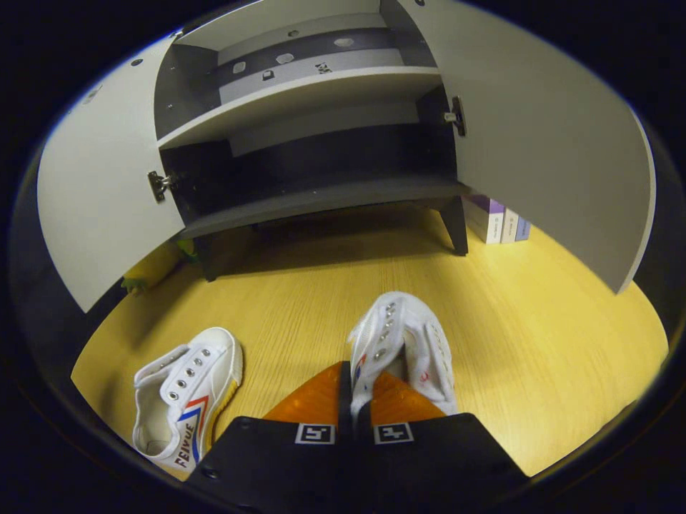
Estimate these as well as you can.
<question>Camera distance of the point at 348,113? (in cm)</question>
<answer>The point at 348,113 sits about 43.4 centimeters away.</answer>
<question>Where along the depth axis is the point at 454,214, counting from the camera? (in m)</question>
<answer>It's about 0.319 meters away.</answer>
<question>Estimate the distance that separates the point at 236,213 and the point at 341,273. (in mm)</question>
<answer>Estimated: 202 millimeters.</answer>
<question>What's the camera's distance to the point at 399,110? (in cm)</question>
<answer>It's about 41.8 centimeters away.</answer>
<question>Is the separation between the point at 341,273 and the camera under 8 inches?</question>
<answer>No</answer>
